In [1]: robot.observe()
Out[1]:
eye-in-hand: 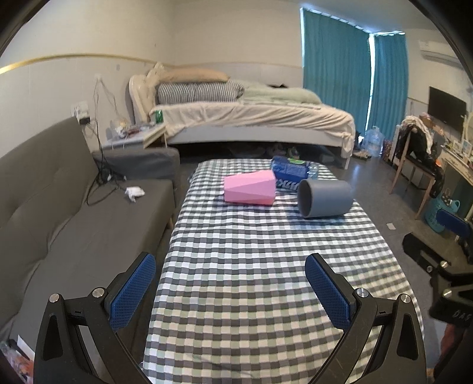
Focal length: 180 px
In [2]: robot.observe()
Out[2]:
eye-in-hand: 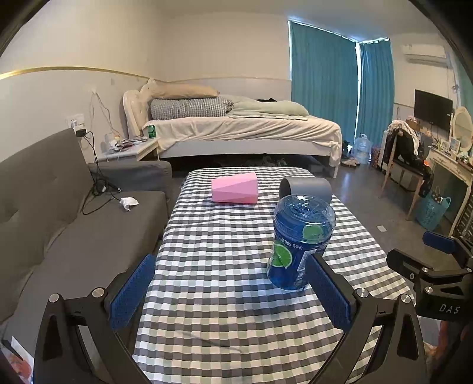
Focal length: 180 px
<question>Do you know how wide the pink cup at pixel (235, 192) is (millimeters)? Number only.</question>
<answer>58</answer>
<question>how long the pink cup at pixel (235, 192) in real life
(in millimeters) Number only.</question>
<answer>95</answer>
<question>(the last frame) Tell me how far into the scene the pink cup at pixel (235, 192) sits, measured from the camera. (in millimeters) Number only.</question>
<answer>370</answer>
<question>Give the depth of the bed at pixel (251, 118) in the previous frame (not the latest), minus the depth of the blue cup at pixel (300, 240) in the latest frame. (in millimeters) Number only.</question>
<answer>1271</answer>
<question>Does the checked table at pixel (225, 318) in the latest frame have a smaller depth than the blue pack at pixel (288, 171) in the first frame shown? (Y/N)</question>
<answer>Y</answer>
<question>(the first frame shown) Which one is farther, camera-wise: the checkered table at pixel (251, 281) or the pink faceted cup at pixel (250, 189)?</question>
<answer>pink faceted cup</answer>
